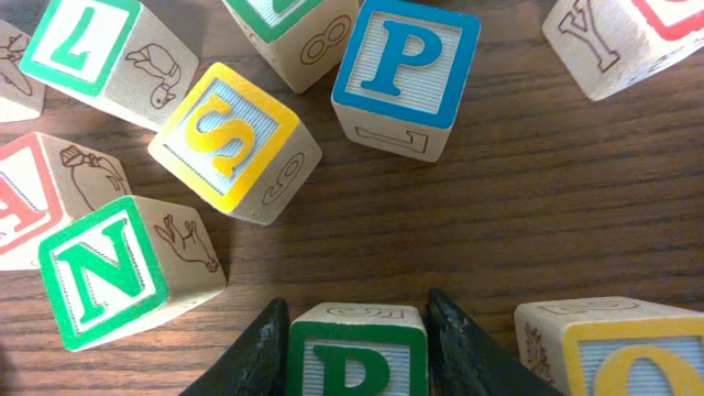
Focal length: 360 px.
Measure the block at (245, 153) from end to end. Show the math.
Actual span ≈ 3.9 cm
Opposite edges: (181, 104), (296, 192)
Span in the image = √((296 − 181)² + (192 − 104)²) = 145 px
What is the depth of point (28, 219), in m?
0.092
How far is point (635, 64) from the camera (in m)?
0.087
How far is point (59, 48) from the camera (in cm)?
10.0
